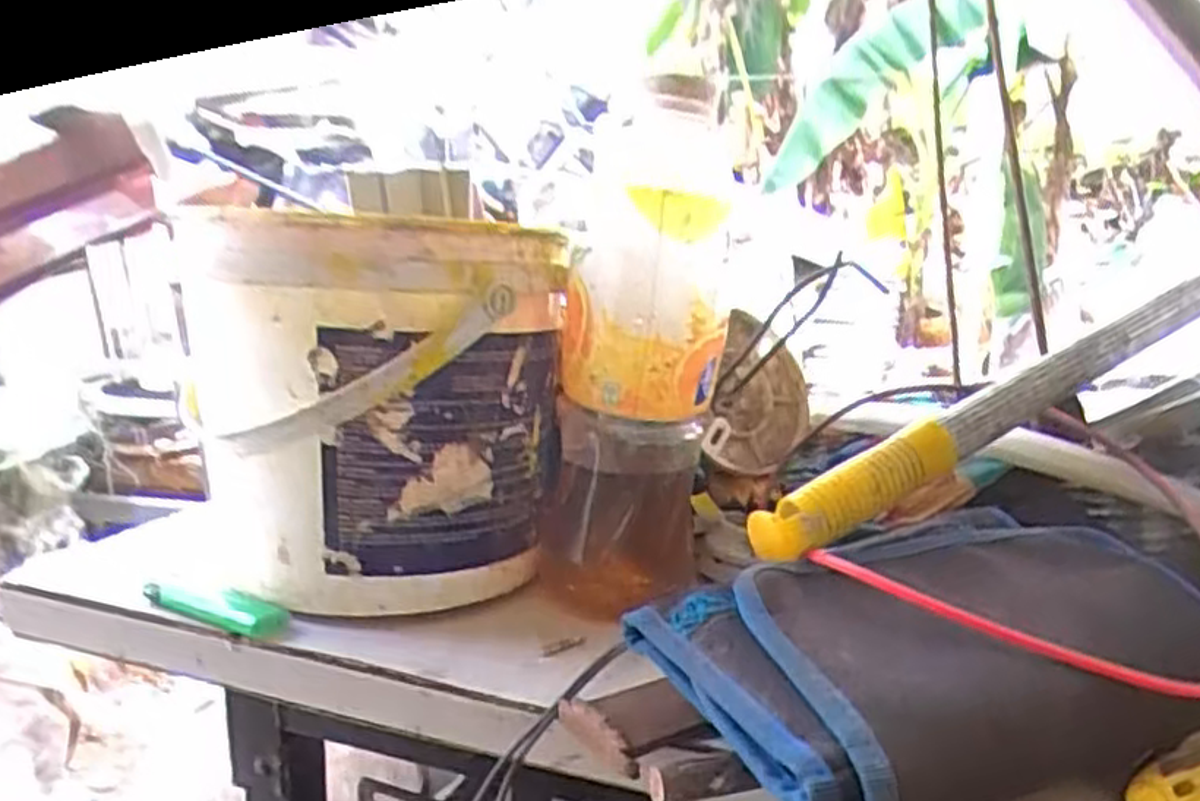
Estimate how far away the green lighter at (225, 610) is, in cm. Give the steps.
Edges: (144, 584), (285, 630)
Actual size ≈ 7.4 cm
Apparent size = √((285 - 144)² + (630 - 584)²) = 148 px
Focal length ≈ 930 px
Depth = focal length × actual size / apparent size = 930 × 7.4 / 148 = 46.5 cm
